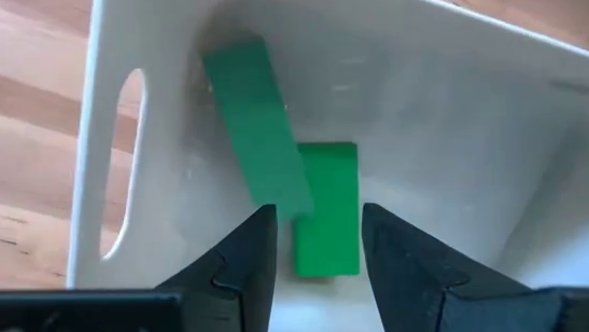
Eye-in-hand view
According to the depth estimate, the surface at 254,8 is 139 mm from the camera.
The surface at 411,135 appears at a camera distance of 167 mm.
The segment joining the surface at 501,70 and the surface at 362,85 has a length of 62 mm.
